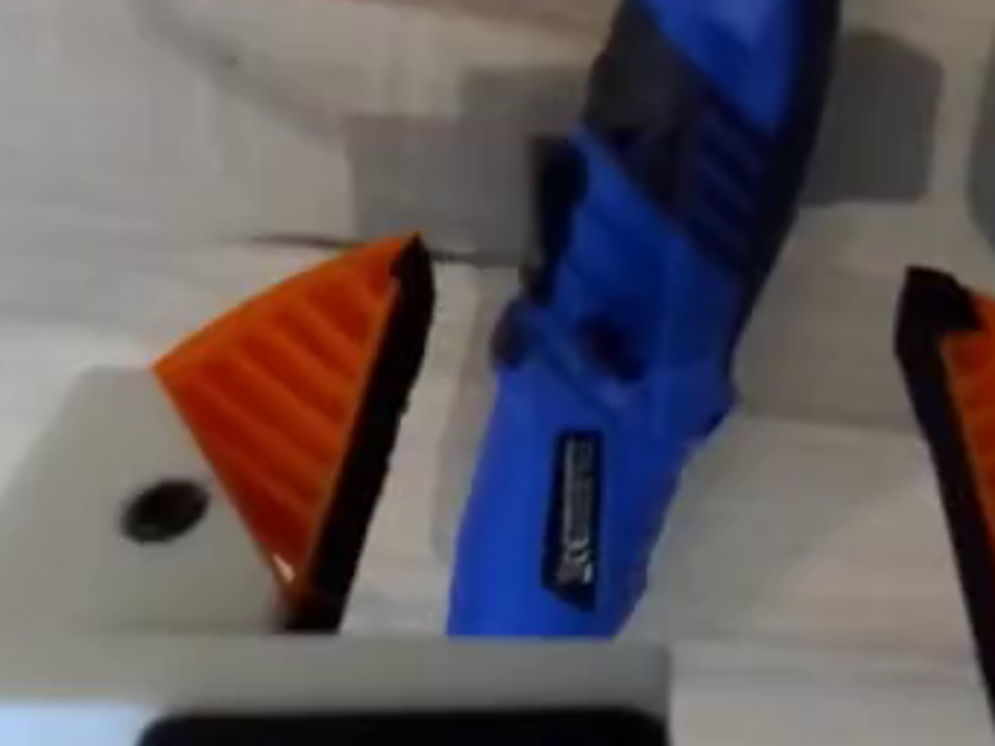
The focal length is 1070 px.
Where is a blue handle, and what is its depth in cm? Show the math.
Pixel: (642, 308)
Edge pixels: (541, 232), (758, 289)
Span in pixels = sqrt((758 - 541)^2 + (289 - 232)^2) = 224 px
True span ≈ 4.5 cm
Depth = focal length * true span / span in pixels = 1070 * 4.5 / 224 = 21.5 cm
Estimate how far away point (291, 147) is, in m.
0.234
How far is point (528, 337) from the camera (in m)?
0.221
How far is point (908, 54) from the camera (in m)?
0.229
